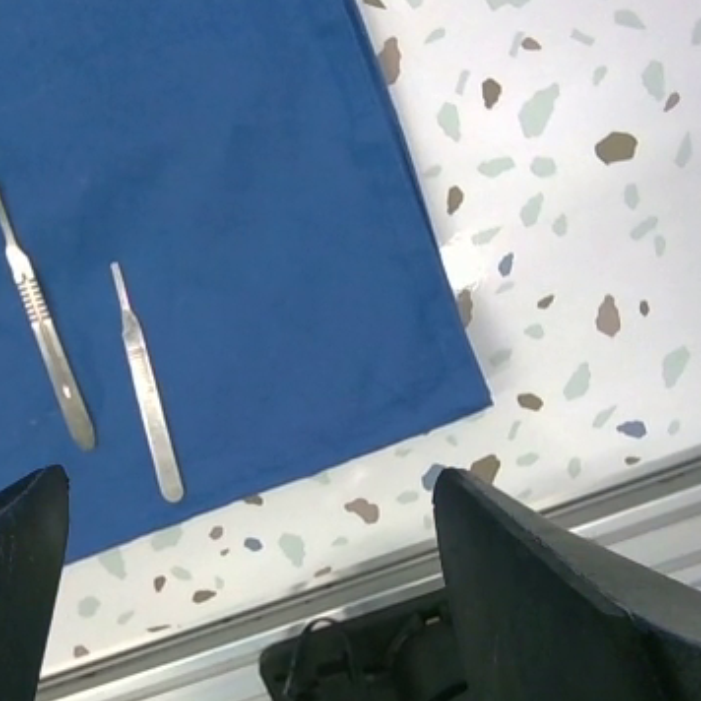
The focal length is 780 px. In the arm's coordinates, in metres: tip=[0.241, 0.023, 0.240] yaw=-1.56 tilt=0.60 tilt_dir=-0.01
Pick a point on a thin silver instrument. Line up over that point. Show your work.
Thin silver instrument: at (73, 410)
Spot straight below the gripper: (251, 303)
Gap right in the image ≈ -0.089 m
Gap up in the image ≈ -0.053 m
Image right, in the arm's axes = (cos(yaw), sin(yaw)) = (cos(-1.56), sin(-1.56)) = (0.011, -1.000)
Image up, in the arm's axes = (-sin(yaw), cos(yaw)) = (1.000, 0.011)
Move = gap right * image right + gap up * image up = -0.089 * (0.011, -1.000) + (-0.053) * (1.000, 0.011) = (-0.054, 0.088) m
Goal = tip + move = (0.241, 0.023) + (-0.054, 0.088) = (0.187, 0.111) m
Distance to move = sqrt((-0.054)^2 + 0.088^2) = 0.103 m
Already lined up (within 0.02 m)? 0.103 >= 0.02, so no
